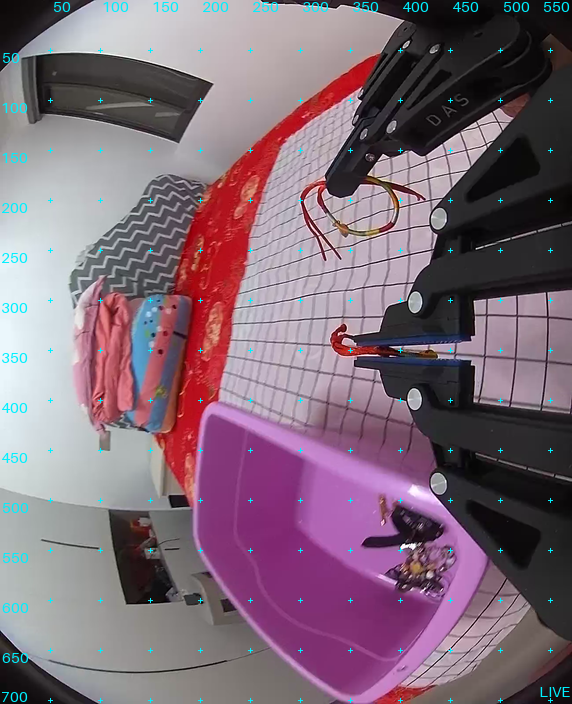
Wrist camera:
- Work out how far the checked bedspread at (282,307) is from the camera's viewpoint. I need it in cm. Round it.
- It's roughly 60 centimetres from the lens.
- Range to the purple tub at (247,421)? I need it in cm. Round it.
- It's 26 centimetres away.
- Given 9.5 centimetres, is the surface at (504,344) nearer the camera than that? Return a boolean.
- False
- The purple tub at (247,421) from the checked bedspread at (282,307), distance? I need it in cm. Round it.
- Somewhere around 38 centimetres.
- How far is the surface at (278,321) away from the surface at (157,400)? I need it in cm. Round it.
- Around 77 centimetres, point to point.
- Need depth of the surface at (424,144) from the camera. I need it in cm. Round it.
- About 8 centimetres from the camera.
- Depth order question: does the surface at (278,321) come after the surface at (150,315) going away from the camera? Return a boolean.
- False
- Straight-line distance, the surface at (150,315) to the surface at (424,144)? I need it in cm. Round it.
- Somewhere around 118 centimetres.
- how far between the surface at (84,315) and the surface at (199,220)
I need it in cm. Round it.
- My estimate is 99 centimetres.
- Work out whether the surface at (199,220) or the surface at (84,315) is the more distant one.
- The farther one is the surface at (199,220).
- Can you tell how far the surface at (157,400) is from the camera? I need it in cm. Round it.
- The surface at (157,400) sits about 105 centimetres away.
